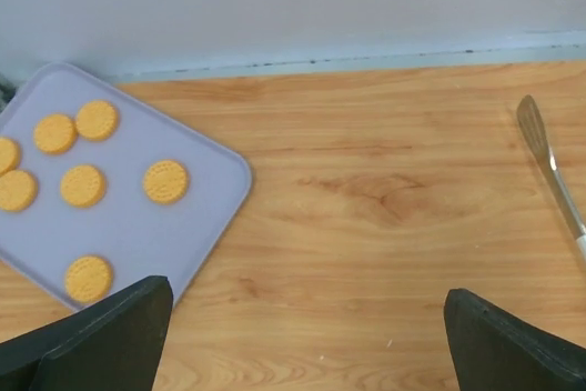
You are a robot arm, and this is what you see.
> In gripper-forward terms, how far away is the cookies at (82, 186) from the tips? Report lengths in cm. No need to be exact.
~29 centimeters.
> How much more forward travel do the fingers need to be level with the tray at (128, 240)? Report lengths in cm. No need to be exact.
~23 centimeters.
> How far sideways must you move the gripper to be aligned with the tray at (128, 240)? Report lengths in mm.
Left by 192 millimeters.
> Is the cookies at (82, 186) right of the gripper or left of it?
Left.
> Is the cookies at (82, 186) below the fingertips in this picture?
No.
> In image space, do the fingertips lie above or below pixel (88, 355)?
Above.
